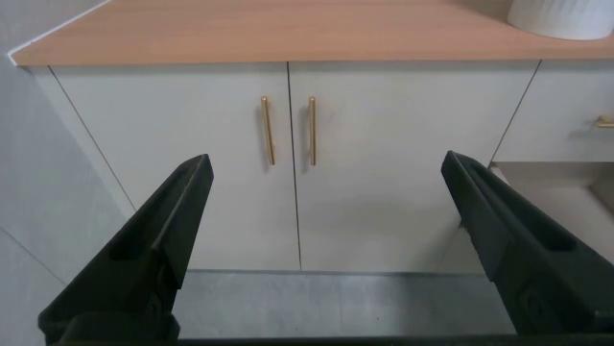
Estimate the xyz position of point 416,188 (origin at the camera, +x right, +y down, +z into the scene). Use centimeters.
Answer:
(25.7, 2.9, 72.7)

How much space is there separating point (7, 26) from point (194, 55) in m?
0.315

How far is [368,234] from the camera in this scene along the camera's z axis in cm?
85.9

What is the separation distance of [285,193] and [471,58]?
0.462m

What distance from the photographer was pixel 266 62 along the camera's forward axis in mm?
514

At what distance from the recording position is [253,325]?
1.006m

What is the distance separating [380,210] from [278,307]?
51.5 centimetres

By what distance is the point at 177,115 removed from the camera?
0.591m

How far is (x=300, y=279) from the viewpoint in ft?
3.624

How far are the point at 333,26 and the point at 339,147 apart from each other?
0.759 feet

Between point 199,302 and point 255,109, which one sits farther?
point 199,302

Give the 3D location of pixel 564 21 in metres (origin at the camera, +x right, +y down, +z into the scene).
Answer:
(0.409, -0.245, 0.488)

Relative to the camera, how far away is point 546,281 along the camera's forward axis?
0.071 metres

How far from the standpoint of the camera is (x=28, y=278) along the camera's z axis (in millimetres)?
545

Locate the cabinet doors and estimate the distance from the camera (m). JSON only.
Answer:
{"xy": [287, 164], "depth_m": 0.679}

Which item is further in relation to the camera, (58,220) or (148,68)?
(58,220)

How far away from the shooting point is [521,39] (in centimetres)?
52.6

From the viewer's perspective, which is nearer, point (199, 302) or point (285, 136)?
point (285, 136)
